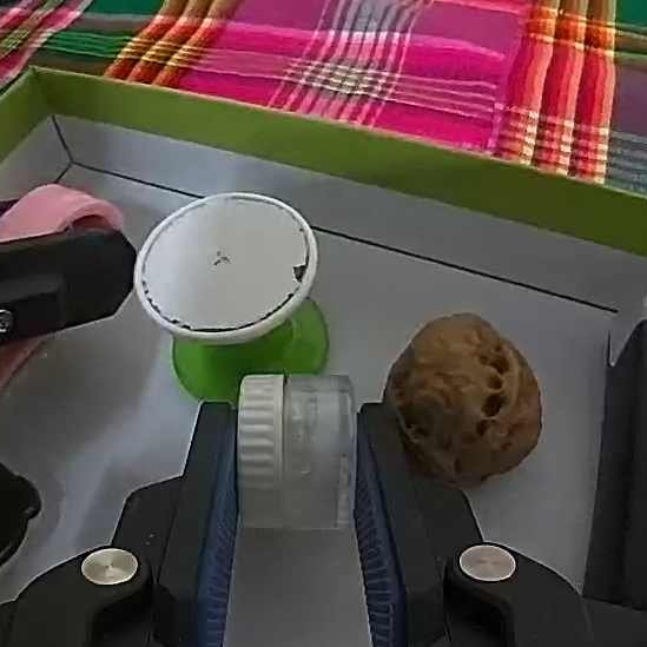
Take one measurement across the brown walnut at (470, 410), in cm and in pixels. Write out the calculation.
Actual span ≈ 3.0 cm
Edge pixels: (426, 323), (502, 474)
Apparent span = √((502 − 426)² + (474 − 323)²) = 169 px
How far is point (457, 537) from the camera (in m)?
0.08
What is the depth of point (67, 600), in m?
0.07
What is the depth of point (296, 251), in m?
0.13
